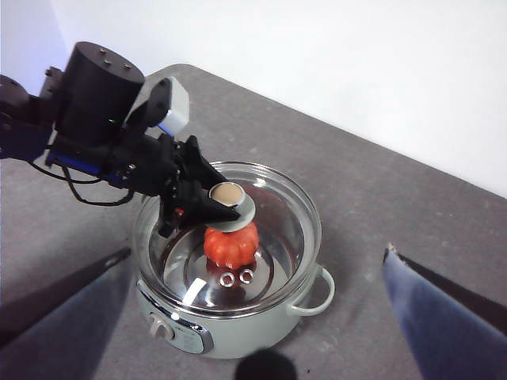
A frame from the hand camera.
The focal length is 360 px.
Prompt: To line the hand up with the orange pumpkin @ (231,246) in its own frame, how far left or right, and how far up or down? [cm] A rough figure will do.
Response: left by 4, then down by 18

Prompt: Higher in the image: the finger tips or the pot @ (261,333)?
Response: The finger tips

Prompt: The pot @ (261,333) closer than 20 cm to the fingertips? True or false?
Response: False

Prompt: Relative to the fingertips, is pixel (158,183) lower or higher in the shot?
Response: Higher

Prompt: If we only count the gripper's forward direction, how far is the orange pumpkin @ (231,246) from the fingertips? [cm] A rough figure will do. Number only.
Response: 32

